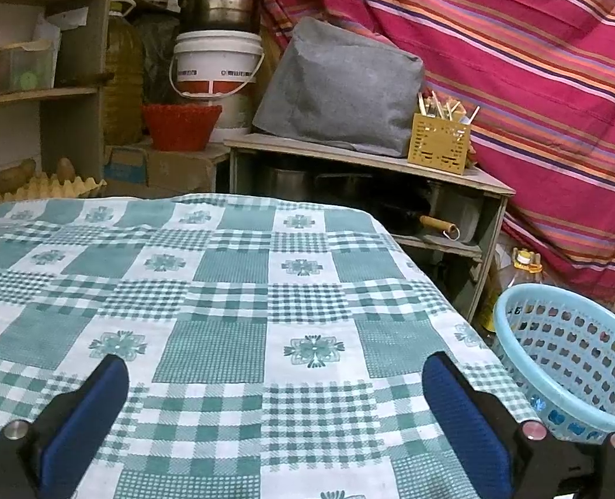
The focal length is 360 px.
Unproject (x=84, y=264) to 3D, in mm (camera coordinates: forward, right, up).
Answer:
(362, -258, -17)

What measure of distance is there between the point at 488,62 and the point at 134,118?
3.899ft

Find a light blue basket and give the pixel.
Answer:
(582, 363)

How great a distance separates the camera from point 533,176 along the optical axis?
109.7 cm

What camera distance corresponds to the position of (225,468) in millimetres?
172

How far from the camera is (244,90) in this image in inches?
41.84

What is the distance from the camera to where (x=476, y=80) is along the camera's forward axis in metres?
1.018

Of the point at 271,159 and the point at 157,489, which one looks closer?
the point at 157,489

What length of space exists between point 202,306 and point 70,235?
267 mm

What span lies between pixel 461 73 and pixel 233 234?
992 millimetres

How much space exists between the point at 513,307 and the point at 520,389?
150mm

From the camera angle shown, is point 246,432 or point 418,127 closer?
point 246,432

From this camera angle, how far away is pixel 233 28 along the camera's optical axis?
3.120 feet

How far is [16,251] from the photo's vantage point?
360 millimetres

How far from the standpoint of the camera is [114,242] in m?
0.422

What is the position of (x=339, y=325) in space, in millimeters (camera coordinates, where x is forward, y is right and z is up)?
(320, 30, -68)

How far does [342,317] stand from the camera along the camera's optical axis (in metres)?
0.332

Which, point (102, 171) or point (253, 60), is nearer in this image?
point (102, 171)
